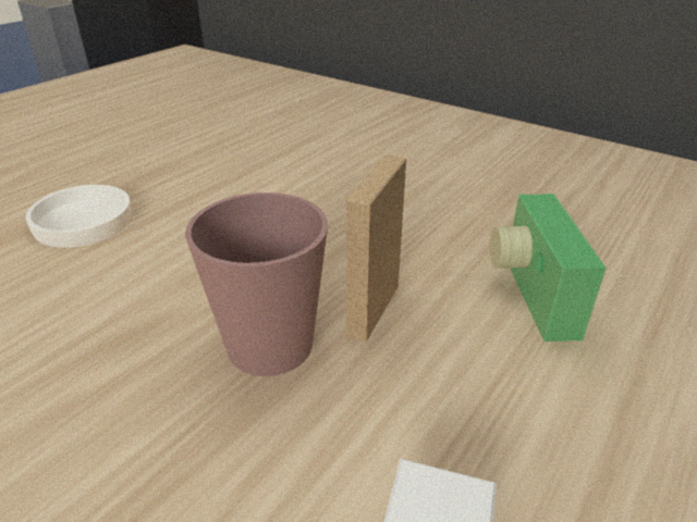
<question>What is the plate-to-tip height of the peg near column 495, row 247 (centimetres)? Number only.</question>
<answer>2.1</answer>
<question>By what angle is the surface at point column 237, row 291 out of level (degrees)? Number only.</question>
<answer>82</answer>
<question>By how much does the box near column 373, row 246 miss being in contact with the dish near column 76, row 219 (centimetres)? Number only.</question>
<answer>22.2</answer>
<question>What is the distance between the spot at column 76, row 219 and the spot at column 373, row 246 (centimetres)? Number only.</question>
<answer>29.1</answer>
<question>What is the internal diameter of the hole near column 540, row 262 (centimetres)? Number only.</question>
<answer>1.4</answer>
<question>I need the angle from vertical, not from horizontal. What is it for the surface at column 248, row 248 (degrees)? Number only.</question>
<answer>8</answer>
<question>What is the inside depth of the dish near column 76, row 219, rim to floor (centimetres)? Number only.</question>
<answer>1.2</answer>
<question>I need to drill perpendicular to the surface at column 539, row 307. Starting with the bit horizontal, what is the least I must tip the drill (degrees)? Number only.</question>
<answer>0</answer>
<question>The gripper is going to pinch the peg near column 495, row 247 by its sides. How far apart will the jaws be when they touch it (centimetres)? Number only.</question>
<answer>2.9</answer>
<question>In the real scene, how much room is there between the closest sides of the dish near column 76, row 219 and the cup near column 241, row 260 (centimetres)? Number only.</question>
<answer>16.1</answer>
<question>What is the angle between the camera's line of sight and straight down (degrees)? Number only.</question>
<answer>55</answer>
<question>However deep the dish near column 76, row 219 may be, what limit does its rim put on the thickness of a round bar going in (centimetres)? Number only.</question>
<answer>7.4</answer>
